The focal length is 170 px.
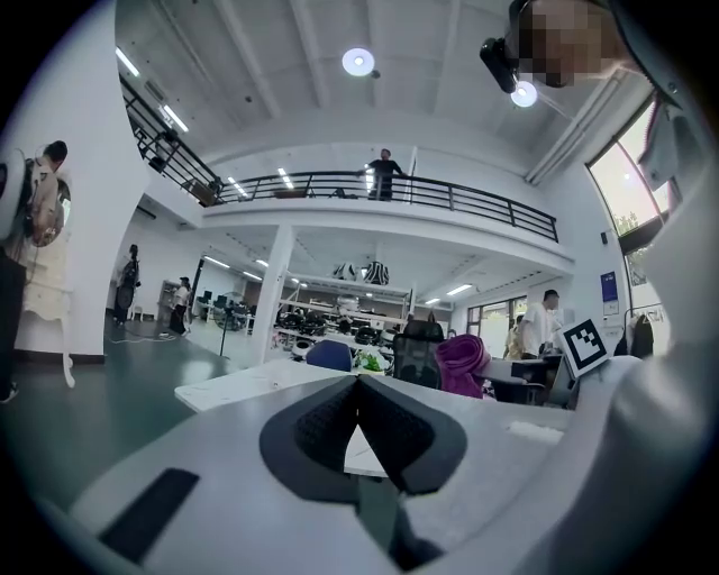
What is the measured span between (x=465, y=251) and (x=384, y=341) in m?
1.850

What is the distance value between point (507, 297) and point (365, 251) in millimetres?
3952

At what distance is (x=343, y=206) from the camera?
2.417 metres

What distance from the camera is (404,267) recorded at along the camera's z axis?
171.43 inches

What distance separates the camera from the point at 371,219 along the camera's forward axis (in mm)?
2412

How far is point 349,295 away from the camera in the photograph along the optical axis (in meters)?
2.446

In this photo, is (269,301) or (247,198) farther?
(247,198)

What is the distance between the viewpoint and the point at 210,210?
112.05 inches

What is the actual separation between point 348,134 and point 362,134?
1.094 feet

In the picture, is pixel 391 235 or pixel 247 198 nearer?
pixel 391 235

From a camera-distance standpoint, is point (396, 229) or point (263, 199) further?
point (263, 199)

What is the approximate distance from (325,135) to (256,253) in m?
3.921

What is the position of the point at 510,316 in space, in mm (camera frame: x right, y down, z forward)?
(4120, 747, 3652)

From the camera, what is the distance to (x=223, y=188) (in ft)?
11.150

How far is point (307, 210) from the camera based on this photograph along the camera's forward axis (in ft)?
8.402

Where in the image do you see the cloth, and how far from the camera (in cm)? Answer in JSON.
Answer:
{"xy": [460, 362], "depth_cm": 20.6}

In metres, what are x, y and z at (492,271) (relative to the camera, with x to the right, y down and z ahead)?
(3.091, -0.399, 3.298)

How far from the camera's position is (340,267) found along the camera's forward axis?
250.5cm
